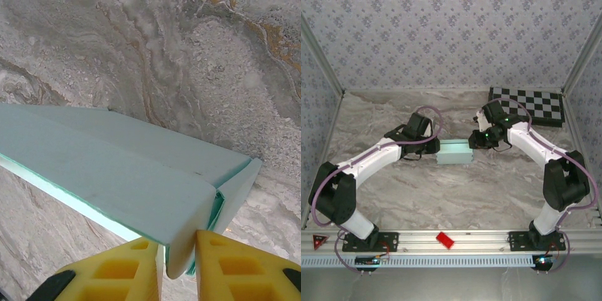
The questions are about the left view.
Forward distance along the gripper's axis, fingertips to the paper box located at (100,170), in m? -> 0.013 m ahead.
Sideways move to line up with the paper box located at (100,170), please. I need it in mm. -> I'd say 30 mm to the left.
